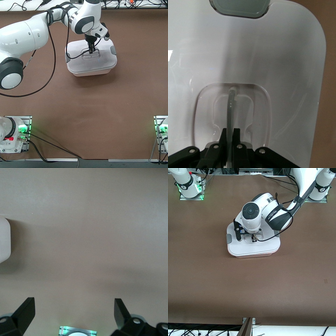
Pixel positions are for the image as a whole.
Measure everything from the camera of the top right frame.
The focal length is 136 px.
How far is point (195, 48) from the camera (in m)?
0.173
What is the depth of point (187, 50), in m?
0.172
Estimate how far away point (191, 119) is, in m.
0.186
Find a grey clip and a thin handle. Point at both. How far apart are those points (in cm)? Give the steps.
Grey clip: at (239, 7), depth ≈ 16.9 cm
Thin handle: at (230, 108), depth ≈ 17.3 cm
Difference across the image ≈ 12.8 cm
Depth difference = 17.3 - 16.9 = 0.4 cm
Distance = √(difference across the image² + depth difference²) = √(12.8² + 0.4²) = 12.8 cm
